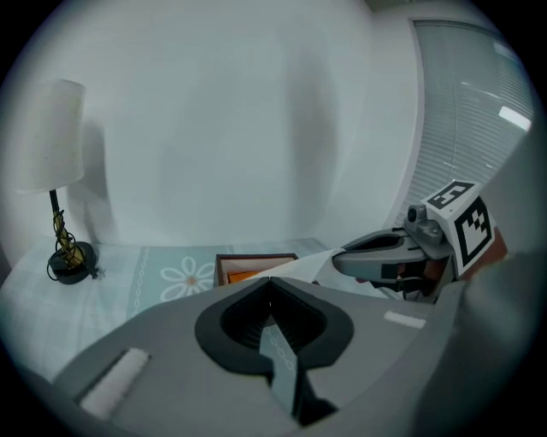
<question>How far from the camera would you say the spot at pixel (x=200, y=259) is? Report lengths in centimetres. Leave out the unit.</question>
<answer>32.7</answer>
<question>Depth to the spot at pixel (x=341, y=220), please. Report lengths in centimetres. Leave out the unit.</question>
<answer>59.0</answer>
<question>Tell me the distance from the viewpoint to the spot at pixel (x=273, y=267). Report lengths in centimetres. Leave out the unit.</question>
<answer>30.9</answer>
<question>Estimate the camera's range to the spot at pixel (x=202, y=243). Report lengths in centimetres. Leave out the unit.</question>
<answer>37.5</answer>
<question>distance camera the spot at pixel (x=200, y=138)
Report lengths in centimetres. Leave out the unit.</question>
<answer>25.4</answer>
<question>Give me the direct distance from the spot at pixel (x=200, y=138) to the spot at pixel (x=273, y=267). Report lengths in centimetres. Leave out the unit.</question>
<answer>36.2</answer>
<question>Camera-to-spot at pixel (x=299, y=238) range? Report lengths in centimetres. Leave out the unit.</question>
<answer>63.3</answer>
